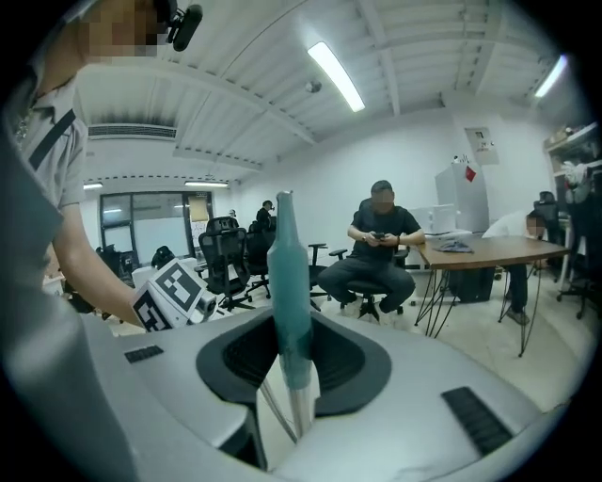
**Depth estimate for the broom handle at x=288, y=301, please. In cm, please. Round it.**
8 centimeters

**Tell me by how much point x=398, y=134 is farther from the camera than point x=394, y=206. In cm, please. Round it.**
68 centimeters

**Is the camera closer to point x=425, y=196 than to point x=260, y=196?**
yes

